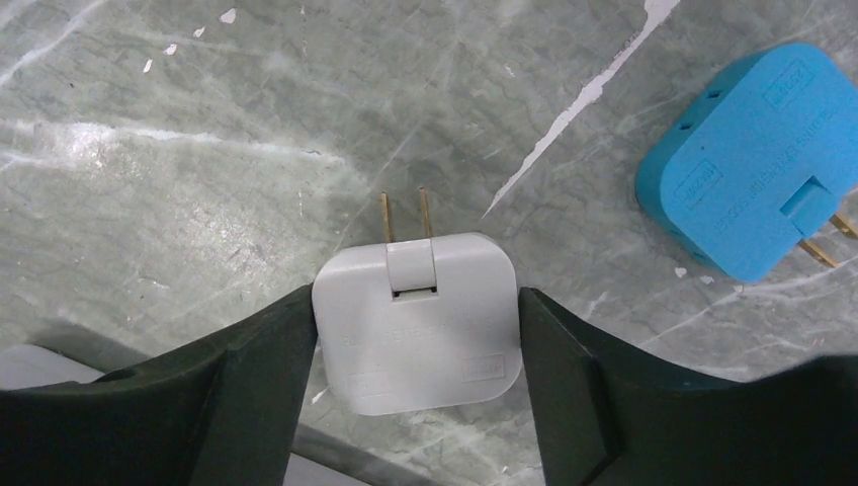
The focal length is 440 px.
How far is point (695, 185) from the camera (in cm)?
13.5
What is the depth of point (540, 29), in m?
0.138
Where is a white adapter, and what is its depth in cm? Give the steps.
Pixel: (415, 299)
Endpoints: (315, 313), (516, 287)
Span in pixels = √((516 − 315)² + (313 − 287)²) = 203 px
Actual span ≈ 6.2 cm
Depth = focal length × actual span ÷ span in pixels = 440 × 6.2 ÷ 203 = 13.4 cm
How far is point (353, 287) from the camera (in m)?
0.132
